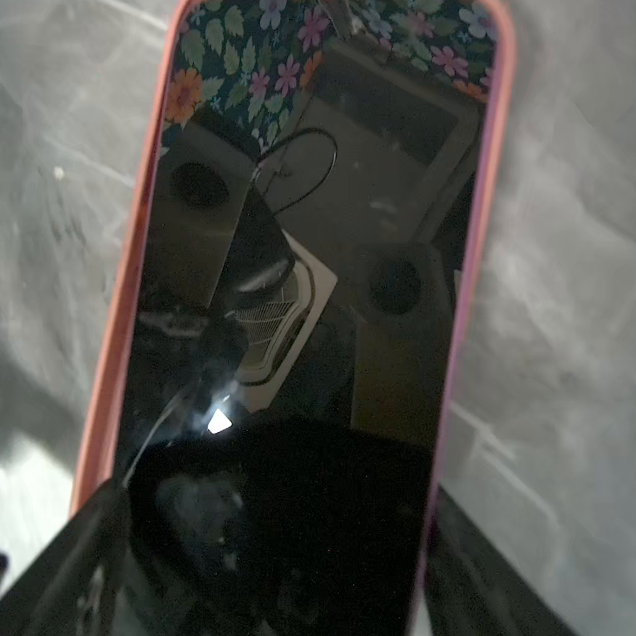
| claw alignment to the phone (cm; count left and down as positive) | -1, -6 |
| sensor-to-phone distance (cm) | 10 |
